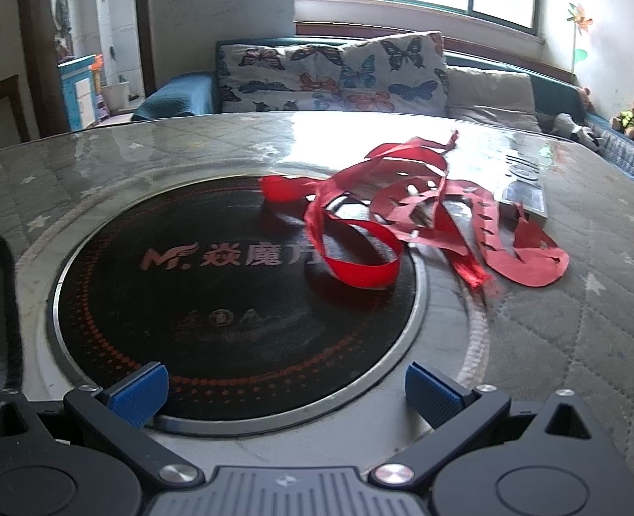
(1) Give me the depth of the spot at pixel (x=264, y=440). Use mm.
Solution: 122 millimetres
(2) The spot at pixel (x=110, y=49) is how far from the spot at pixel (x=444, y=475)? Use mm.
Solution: 4537 millimetres
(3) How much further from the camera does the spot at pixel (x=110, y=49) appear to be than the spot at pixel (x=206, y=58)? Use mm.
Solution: 1529 millimetres
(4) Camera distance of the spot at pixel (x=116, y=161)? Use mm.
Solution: 332 millimetres
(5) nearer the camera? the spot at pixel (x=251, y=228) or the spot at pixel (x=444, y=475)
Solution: the spot at pixel (x=444, y=475)
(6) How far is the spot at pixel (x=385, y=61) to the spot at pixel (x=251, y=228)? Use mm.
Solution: 1617 millimetres
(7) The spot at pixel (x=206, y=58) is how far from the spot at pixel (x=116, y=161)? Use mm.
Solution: 1625 millimetres
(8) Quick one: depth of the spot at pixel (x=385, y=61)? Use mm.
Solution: 1528 millimetres
